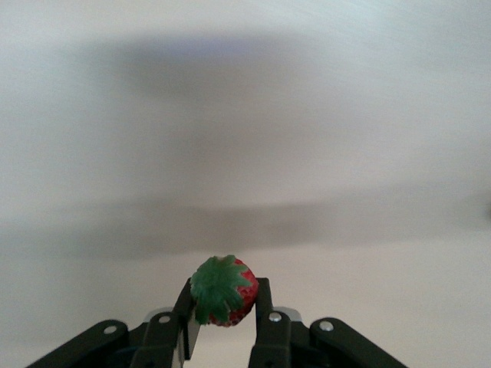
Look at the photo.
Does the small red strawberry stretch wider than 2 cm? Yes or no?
Yes
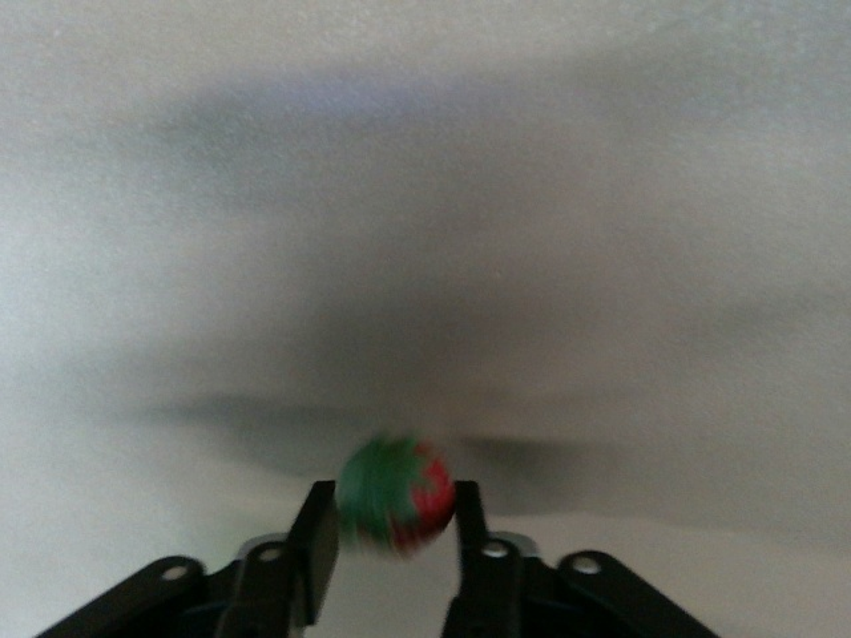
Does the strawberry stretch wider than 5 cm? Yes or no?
No
